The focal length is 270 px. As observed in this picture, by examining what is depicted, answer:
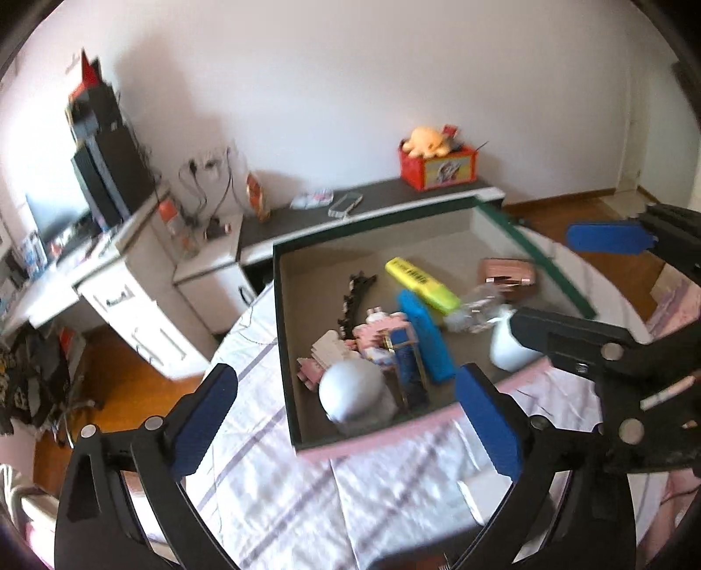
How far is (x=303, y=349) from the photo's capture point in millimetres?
255

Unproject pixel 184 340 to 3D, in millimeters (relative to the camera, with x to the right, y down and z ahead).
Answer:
(-626, 206, 919)

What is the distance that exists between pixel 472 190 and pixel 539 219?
35.06 inches

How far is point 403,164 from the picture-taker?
3.862 feet

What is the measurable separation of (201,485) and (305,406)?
131 mm

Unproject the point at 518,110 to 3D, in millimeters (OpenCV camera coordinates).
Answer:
(1020, -1037, 1069)

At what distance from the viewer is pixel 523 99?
1.019 metres

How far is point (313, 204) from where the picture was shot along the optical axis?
114.4 cm

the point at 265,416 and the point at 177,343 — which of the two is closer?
the point at 265,416

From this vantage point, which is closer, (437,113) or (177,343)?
(177,343)

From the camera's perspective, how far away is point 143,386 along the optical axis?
1.065 metres

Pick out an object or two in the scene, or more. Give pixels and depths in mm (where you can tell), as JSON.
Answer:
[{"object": "pink-and-white block toy", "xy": [373, 333], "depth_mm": 231}, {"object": "dark green open box", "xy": [280, 307], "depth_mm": 250}, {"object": "clear plastic bottle", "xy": [475, 307]}, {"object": "black toothed strip", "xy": [355, 293], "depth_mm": 291}, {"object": "blue case", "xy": [427, 337], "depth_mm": 229}, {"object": "yellow highlighter", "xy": [423, 285], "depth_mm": 274}]

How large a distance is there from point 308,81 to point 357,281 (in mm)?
1024

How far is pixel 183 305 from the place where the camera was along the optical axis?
962mm

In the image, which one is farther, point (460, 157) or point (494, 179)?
point (494, 179)

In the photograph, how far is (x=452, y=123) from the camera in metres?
1.098

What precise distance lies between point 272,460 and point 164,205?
955 mm

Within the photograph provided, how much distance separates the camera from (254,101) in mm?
866
